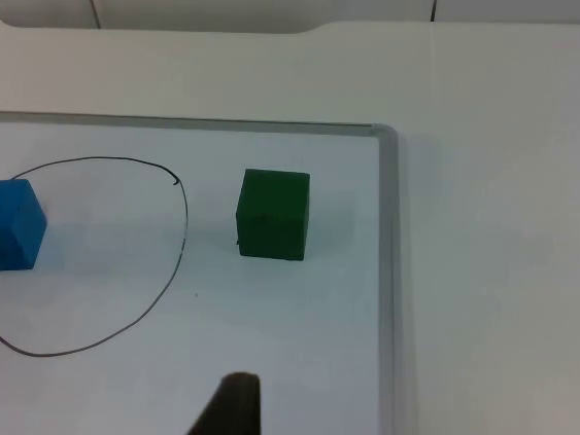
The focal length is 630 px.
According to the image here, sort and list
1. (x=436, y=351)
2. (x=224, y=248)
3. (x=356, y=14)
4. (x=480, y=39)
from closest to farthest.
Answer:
(x=436, y=351), (x=224, y=248), (x=480, y=39), (x=356, y=14)

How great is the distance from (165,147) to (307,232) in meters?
0.170

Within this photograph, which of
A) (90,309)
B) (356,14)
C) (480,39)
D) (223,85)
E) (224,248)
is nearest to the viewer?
(90,309)

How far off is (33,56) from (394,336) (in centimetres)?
51.5

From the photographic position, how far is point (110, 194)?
0.542 metres

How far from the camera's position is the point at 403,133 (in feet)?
1.946

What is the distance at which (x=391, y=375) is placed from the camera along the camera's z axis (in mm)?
413

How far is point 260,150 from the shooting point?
22.76 inches

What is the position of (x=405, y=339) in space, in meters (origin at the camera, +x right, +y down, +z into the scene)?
(0.080, 0.086, 0.435)

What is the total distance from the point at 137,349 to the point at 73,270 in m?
0.094

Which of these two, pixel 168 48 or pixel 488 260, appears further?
pixel 168 48

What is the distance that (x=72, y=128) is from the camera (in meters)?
0.607

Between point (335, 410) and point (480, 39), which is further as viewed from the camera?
point (480, 39)

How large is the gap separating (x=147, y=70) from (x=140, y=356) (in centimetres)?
35.6

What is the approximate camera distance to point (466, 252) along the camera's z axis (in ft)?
1.608

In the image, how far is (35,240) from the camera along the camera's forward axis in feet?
1.598

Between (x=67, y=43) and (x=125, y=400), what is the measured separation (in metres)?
0.467

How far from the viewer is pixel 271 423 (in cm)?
39.2

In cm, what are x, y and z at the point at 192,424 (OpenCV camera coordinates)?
(-6.2, 13.2, 39.4)

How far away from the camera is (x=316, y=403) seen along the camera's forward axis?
40.1 cm

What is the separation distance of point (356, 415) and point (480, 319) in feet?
0.392

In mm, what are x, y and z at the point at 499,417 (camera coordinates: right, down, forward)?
(132, 126, 395)

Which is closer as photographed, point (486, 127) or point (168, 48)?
point (486, 127)
